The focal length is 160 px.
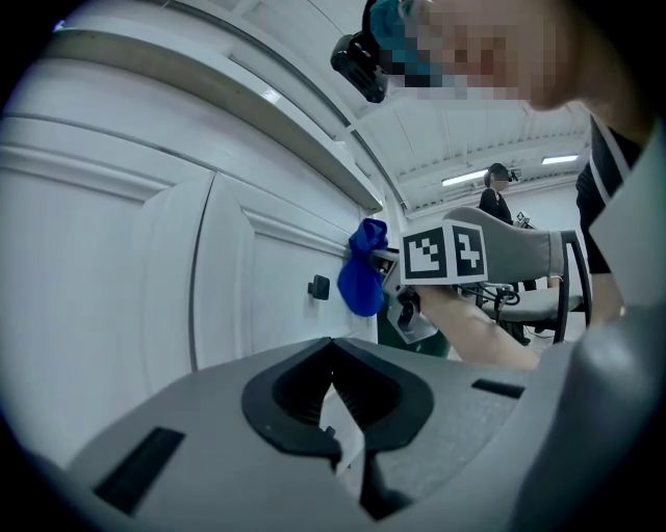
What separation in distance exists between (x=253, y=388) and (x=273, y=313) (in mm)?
114

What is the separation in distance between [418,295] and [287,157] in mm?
276

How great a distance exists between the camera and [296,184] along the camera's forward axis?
0.21m

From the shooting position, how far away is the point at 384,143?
223.3 cm

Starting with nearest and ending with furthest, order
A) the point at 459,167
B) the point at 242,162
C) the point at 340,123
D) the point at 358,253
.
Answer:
1. the point at 242,162
2. the point at 358,253
3. the point at 340,123
4. the point at 459,167

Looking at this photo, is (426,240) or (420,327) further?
(420,327)

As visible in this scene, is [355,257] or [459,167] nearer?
[355,257]

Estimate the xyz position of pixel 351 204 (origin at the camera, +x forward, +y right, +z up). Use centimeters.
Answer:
(34.3, 4.4, 13.5)

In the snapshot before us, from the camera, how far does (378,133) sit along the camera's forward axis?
202.6 centimetres

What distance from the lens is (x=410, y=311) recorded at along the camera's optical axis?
0.21 meters

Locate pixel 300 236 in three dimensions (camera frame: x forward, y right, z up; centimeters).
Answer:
(20.0, -4.2, 3.5)

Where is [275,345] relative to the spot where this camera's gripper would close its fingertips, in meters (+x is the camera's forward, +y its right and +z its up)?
(0.042, -0.069, -0.036)

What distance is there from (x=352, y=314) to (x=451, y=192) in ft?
15.40

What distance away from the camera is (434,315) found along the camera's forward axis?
17.8 cm

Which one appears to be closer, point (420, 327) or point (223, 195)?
point (223, 195)

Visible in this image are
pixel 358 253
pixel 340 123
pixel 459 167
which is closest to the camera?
pixel 358 253

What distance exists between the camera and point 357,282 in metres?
0.28

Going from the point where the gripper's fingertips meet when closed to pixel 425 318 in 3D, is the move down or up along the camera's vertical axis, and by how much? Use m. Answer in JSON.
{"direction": "down", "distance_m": 0.030}

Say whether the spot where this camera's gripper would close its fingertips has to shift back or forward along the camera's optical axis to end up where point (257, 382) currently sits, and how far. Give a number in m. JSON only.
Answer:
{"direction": "back", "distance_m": 0.057}

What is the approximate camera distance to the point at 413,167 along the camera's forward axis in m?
2.81

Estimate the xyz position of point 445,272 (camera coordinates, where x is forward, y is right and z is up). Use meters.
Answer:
(0.134, 0.112, -0.009)

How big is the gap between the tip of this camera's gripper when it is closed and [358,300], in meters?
0.17

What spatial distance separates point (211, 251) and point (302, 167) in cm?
19.1

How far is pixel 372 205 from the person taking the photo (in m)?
0.38

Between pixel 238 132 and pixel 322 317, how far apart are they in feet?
0.89

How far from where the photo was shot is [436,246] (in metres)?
0.14

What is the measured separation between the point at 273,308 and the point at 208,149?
182mm
